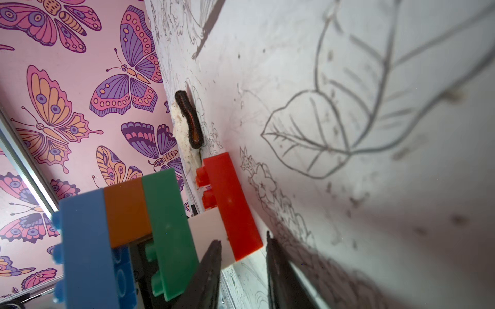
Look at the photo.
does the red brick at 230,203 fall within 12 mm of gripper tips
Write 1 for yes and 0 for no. 0
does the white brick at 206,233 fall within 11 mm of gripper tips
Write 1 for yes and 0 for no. 0
